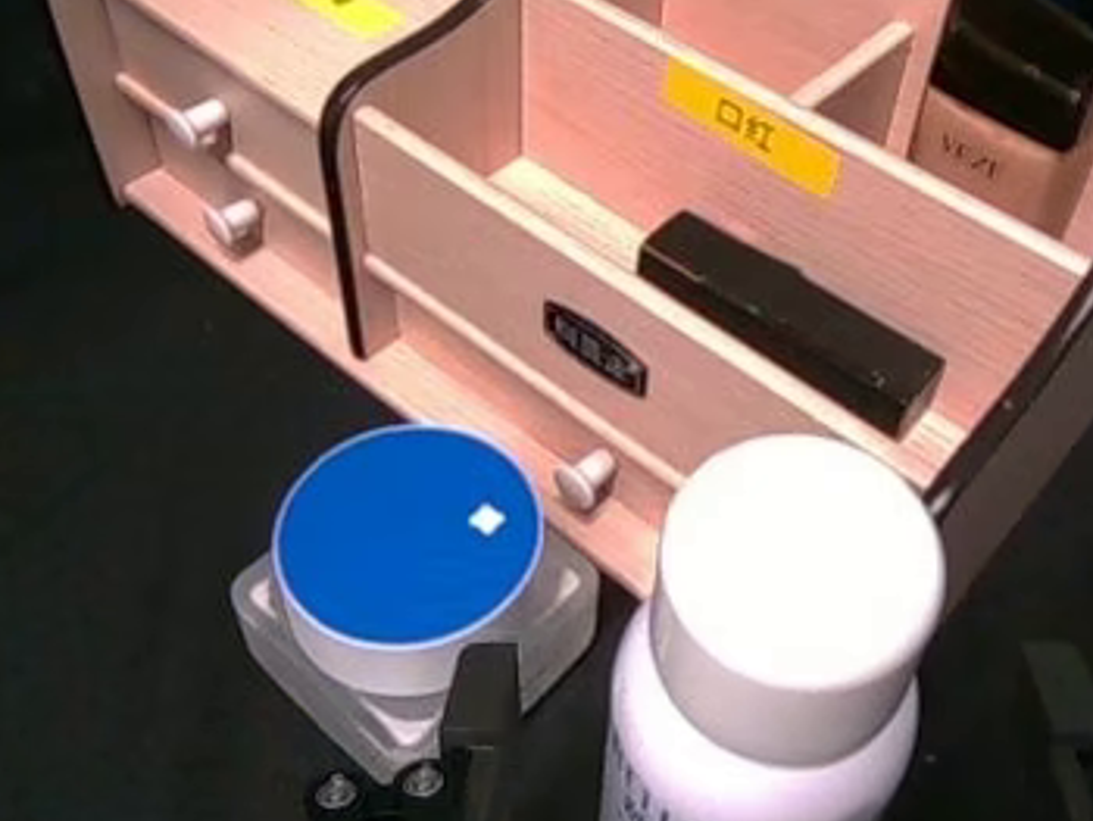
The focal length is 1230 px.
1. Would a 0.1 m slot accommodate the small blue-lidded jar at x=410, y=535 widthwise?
Yes
